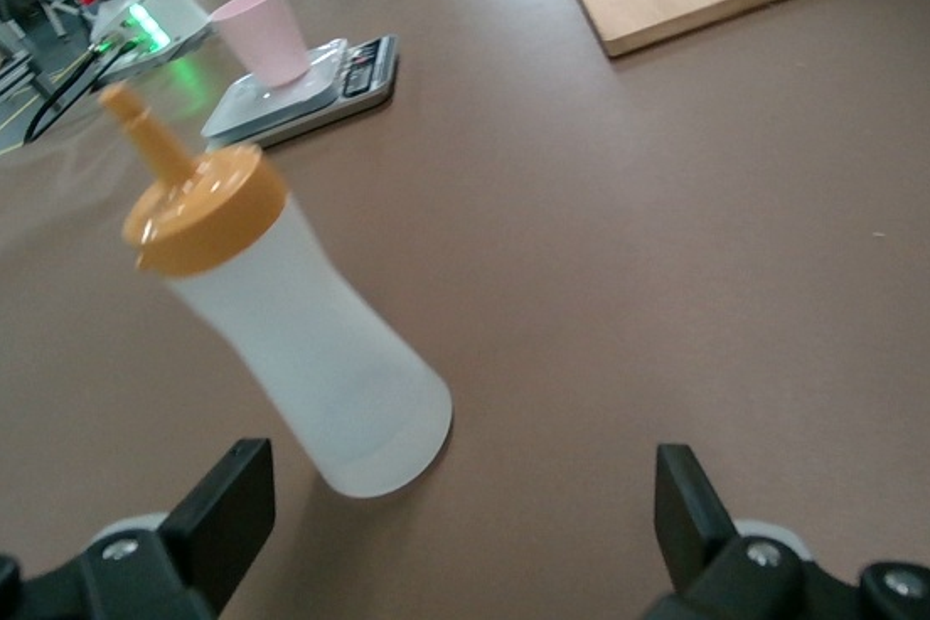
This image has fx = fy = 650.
> Tell me the sideways offset of the orange cap located at 211,203 relative to the end effector.
Left: 0.080 m.
> How far forward until the jaws are level with the orange cap located at 211,203?
0.040 m.
